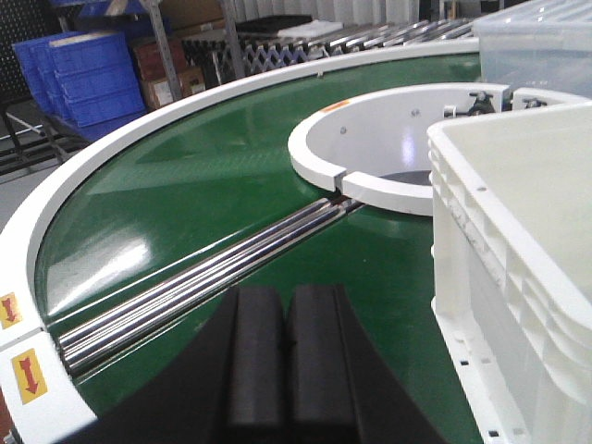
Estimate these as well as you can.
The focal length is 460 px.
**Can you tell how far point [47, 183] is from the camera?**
0.976 meters

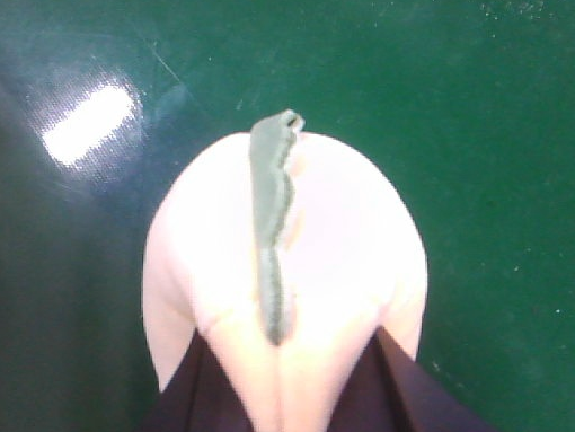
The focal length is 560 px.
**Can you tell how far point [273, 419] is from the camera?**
0.091 meters

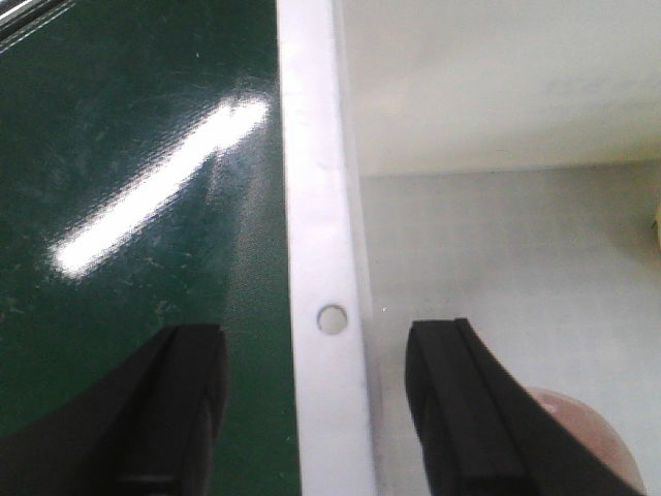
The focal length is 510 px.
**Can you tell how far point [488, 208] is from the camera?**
0.345 meters

